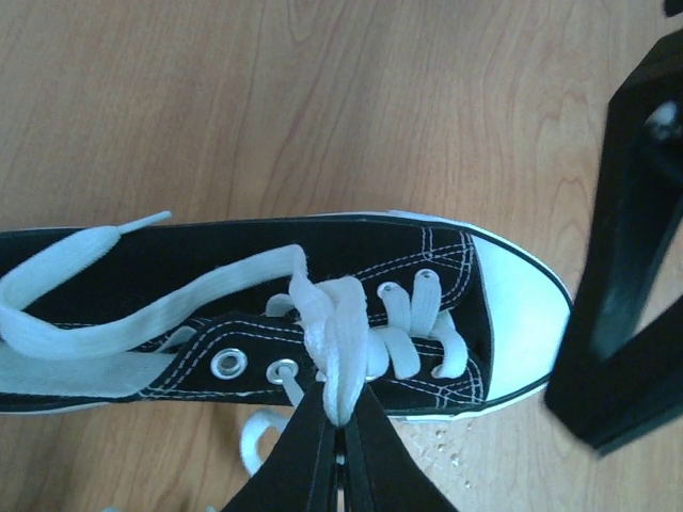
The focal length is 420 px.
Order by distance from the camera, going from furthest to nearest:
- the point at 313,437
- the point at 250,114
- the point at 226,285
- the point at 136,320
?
the point at 250,114
the point at 226,285
the point at 136,320
the point at 313,437

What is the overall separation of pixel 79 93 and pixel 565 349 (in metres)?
0.21

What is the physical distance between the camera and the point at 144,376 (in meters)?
0.12

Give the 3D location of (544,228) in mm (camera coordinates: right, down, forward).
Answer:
(120, -17, 240)

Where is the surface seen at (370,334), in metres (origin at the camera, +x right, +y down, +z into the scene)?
(0.011, 0.026, 0.141)

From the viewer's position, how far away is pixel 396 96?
228 mm

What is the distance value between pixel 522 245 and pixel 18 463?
24.8cm

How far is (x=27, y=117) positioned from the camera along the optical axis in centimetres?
17.3

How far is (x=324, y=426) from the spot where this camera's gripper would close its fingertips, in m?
0.02

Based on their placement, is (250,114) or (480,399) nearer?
(480,399)

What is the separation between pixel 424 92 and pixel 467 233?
10.3 centimetres

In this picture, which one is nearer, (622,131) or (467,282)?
(622,131)

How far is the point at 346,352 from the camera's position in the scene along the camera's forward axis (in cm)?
8.2

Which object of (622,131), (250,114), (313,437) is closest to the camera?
(313,437)

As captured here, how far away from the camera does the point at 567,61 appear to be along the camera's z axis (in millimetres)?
271

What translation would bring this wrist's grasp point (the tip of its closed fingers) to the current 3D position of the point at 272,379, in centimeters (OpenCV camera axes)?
(-2.0, 0.2, 3.0)

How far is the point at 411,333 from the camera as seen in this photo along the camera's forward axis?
0.496 feet

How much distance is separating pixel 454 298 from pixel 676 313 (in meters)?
0.09

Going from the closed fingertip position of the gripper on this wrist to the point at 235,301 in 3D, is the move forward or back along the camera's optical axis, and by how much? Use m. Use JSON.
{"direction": "forward", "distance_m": 0.045}

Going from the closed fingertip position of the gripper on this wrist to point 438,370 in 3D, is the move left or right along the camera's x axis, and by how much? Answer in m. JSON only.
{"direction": "right", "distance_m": 0.037}

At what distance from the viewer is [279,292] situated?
142 mm

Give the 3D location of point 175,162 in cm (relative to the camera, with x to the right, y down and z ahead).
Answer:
(-7.3, -4.3, 18.7)

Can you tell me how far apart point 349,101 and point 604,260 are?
0.537 ft

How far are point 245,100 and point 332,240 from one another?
9.3cm

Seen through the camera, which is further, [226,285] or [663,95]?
[226,285]

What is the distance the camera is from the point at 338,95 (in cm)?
21.7

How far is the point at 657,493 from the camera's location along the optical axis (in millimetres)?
227
